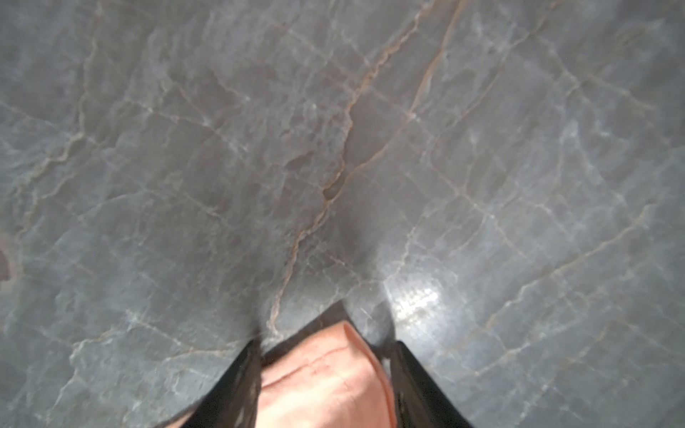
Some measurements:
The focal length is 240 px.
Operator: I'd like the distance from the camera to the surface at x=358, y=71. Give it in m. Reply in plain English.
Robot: Looking through the camera, the surface at x=358, y=71 is about 0.073 m away.
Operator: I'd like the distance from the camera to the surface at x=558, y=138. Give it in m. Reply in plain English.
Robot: Looking through the camera, the surface at x=558, y=138 is about 0.080 m away.
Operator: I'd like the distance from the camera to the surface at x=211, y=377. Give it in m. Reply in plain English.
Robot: Looking through the camera, the surface at x=211, y=377 is about 0.098 m away.
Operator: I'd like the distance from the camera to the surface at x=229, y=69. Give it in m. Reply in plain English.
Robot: Looking through the camera, the surface at x=229, y=69 is about 0.072 m away.
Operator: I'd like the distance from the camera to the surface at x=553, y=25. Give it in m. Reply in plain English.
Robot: Looking through the camera, the surface at x=553, y=25 is about 0.072 m away.
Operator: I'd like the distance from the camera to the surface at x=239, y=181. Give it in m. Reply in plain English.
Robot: Looking through the camera, the surface at x=239, y=181 is about 0.080 m away.
